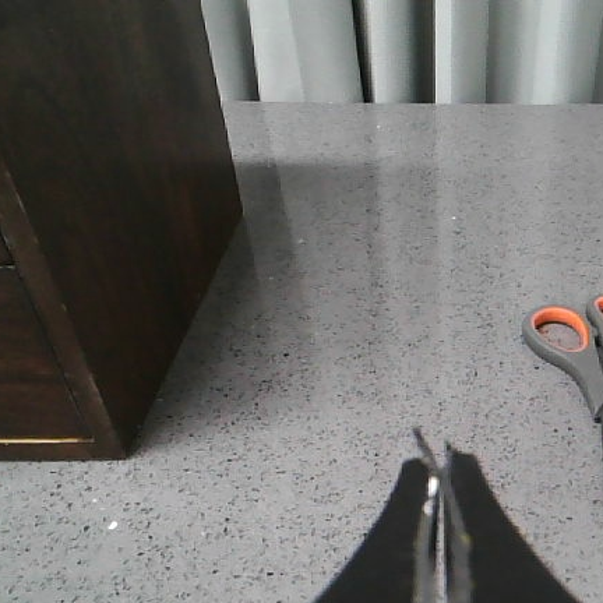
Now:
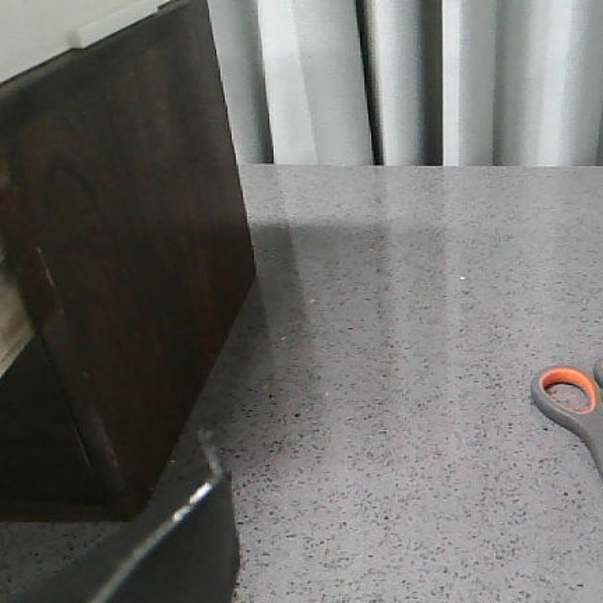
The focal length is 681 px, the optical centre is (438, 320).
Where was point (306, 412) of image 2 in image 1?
[295, 351]
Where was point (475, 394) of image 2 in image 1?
[466, 333]
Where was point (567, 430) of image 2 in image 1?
[558, 369]
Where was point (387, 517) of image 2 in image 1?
[377, 453]
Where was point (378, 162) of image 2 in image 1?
[368, 100]
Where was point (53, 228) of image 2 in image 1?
[23, 152]
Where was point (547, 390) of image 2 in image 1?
[539, 329]
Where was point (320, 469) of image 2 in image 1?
[309, 408]
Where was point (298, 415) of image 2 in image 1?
[286, 354]
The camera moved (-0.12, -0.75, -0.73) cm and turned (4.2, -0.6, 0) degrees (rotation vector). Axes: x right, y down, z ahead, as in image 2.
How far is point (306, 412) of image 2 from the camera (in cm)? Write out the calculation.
In image 1: (295, 351)
Lens distortion: small
Without the rotation = (295, 351) rotated by (-4.2, 0.6, 0) degrees = (302, 401)
Disparity in y = 401 - 412 = -11 px
Pixels from centre = 401 - 320 = 81 px
Depth = (focal length · move down - pixels from centre · move ahead) / disparity = (681 · (-0.75) - 81 · (-0.73)) / (-11) = (-510.75 - (-59.13)) / (-11) = -451.62 / (-11) = 41.1 cm
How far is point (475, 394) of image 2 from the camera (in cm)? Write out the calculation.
In image 1: (466, 333)
Lens distortion: small
Without the rotation = (466, 333) rotated by (-4.2, 0.6, 0) degrees = (473, 383)
Disparity in y = 383 - 394 = -11 px
Pixels from centre = 383 - 320 = 63 px
Depth = (focal length · move down - pixels from centre · move ahead) / disparity = (681 · (-0.75) - 63 · (-0.73)) / (-11) = (-510.75 - (-45.99)) / (-11) = -464.76 / (-11) = 42.3 cm
